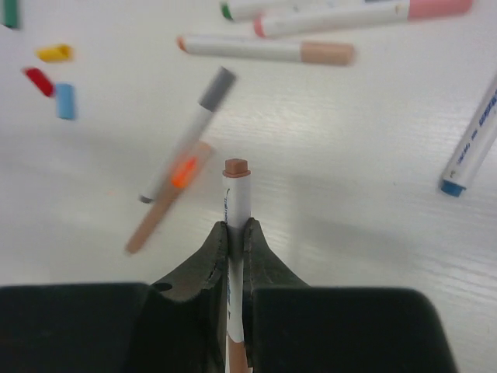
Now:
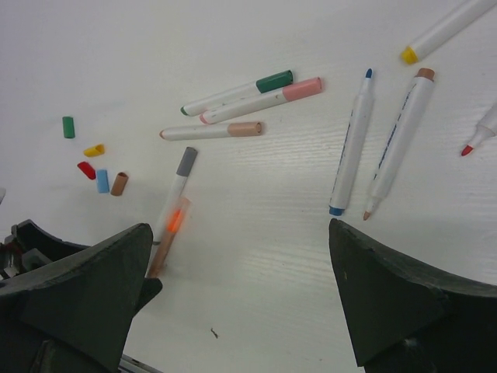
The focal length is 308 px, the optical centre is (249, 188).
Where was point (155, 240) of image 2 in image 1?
[147, 197]
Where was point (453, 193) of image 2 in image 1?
out of view
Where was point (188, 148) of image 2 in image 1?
[223, 70]
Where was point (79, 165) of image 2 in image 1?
[26, 72]
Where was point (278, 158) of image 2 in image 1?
[371, 105]
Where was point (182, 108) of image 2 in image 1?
[226, 6]
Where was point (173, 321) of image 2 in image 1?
hidden
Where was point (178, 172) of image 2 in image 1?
[201, 103]
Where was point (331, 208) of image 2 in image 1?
[447, 184]
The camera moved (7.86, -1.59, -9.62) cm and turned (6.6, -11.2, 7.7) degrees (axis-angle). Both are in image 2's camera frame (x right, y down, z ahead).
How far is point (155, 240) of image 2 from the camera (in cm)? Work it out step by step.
Match in image 1: (147, 197)
Lens distortion: small
Without the rotation = (147, 197) rotated by (-6.6, 11.2, -7.7) degrees = (214, 241)
Disparity in x = 214 - 155 = 59 px
Pixels from centre = 214 - 249 = -35 px
Depth = (focal length * move right - pixels from centre * move ahead) / disparity = (308 * 7.86 - (-35) * (-9.62)) / 59 = (2420.88 - 336.7) / 59 = 2084.18 / 59 = 35.3 cm
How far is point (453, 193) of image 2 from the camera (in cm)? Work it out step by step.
Match in image 1: out of view, so can't triangulate
Estimated depth: about 20.5 cm
